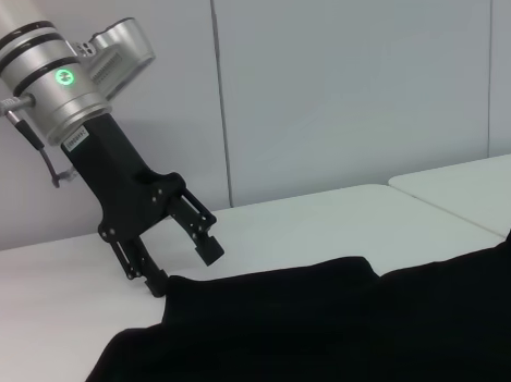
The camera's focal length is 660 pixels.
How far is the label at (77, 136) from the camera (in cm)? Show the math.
True size ≈ 2.3 cm
Edge pixels: (65, 148), (85, 130)
Apparent size = √((85 − 65)² + (148 − 130)²) = 27 px
Depth = focal length × true size ÷ apparent size = 660 × 2.3 ÷ 27 = 56.2 cm
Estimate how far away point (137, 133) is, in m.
0.762
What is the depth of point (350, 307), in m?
0.502
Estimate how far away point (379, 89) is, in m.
0.877
